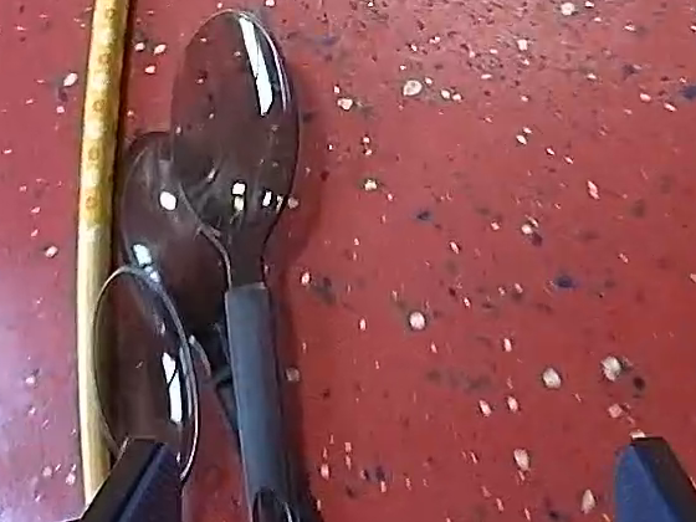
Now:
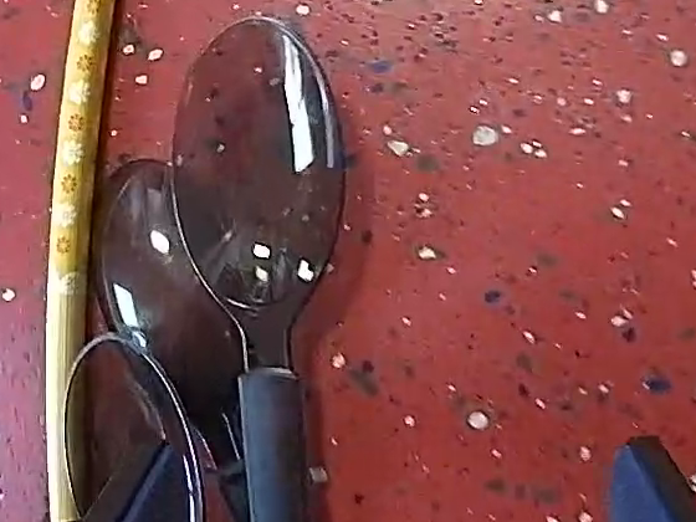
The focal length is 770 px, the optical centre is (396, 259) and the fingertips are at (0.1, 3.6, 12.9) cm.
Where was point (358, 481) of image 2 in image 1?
[324, 378]
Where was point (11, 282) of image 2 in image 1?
[53, 241]
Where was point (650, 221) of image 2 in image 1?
[550, 145]
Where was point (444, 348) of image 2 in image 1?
[386, 261]
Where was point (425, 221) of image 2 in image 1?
[368, 159]
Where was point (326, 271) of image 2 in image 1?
[289, 203]
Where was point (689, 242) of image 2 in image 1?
[584, 160]
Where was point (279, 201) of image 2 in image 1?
[253, 153]
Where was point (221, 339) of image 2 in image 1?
[214, 271]
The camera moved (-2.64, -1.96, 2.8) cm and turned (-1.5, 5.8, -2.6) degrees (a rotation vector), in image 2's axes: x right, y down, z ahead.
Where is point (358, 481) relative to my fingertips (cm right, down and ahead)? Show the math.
In image 1: (324, 378)
Lens distortion: small
Without the rotation = (324, 378) rotated by (1.5, -5.8, 2.6) degrees = (240, 354)
Parallax in y = 354 - 481 = -127 px
Pixels from centre = 354 - 259 = 95 px
Depth = (focal length × move down - pixels from centre × move ahead) / parallax = (770 × (-1.96) - 95 × 2.8) / (-127) = (-1509.2 - 266) / (-127) = -1775.2 / (-127) = 14.0 cm
Right of the camera ≈ -0.7 cm
Down from the camera ≈ 4.2 cm
Offset = (right, down, depth) - fingertips = (-0.7, 4.2, 14.0) - (0.1, 3.6, 12.9) = (-0.8, 0.6, 1.1) cm
Between the fingers? maybe
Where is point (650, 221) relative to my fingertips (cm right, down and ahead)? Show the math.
In image 1: (550, 145)
Lens distortion: small
Without the rotation = (550, 145) rotated by (1.5, -5.8, 2.6) degrees = (476, 131)
Parallax in x = 476 - 650 = -174 px
Pixels from centre = 476 - 396 = 80 px
Depth = (focal length × move right - pixels from centre × move ahead) / parallax = (770 × (-2.64) - 80 × 2.8) / (-174) = (-2032.8 - 224) / (-174) = -2256.8 / (-174) = 13.0 cm
Right of the camera ≈ 4.4 cm
Down from the camera ≈ -0.7 cm
Offset = (right, down, depth) - fingertips = (4.4, -0.7, 13.0) - (0.1, 3.6, 12.9) = (4.3, -4.3, 0.1) cm
Between the fingers? no
